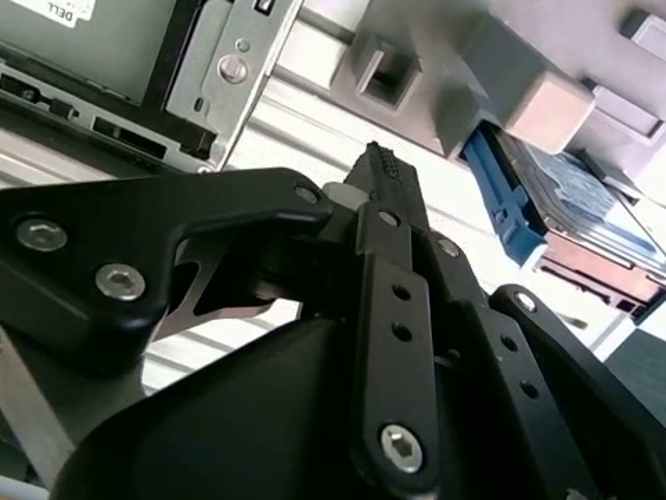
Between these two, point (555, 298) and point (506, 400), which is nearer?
point (506, 400)

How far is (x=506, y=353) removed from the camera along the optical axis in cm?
9.1

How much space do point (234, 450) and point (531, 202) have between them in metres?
0.207

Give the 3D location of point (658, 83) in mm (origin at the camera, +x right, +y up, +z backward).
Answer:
(206, 105, -334)

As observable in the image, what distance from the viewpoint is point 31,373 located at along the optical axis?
0.071 m

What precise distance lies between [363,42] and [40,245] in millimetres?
293

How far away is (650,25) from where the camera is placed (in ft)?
1.004

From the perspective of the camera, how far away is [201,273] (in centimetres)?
10.2

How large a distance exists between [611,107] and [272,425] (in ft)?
1.125

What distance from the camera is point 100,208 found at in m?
0.085

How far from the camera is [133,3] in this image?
18.1cm

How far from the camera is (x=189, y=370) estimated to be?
48.9 centimetres

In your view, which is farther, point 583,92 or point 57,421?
point 583,92

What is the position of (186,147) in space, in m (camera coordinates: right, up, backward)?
(-0.053, 0.037, -0.198)

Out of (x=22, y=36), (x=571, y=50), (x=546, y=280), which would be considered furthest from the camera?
(x=546, y=280)

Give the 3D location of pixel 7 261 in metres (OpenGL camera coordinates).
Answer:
(-0.042, -0.001, -0.070)

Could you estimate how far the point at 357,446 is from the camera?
0.063 metres

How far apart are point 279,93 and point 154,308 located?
0.303 metres

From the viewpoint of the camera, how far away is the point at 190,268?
0.322 feet

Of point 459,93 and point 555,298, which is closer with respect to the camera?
point 459,93

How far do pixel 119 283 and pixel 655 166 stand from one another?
398mm

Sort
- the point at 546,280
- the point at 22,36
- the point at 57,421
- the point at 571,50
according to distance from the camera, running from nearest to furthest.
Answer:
the point at 57,421, the point at 22,36, the point at 571,50, the point at 546,280

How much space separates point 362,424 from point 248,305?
0.163 feet
